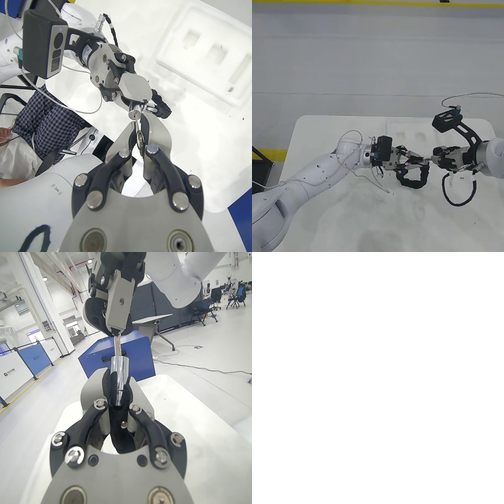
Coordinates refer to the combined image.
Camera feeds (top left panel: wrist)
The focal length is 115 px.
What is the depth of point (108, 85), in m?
0.199
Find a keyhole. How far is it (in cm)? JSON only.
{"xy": [133, 115], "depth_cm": 15.9}
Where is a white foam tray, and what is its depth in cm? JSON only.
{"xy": [202, 73], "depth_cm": 34.7}
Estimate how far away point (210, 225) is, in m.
1.084
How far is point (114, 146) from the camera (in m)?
0.097
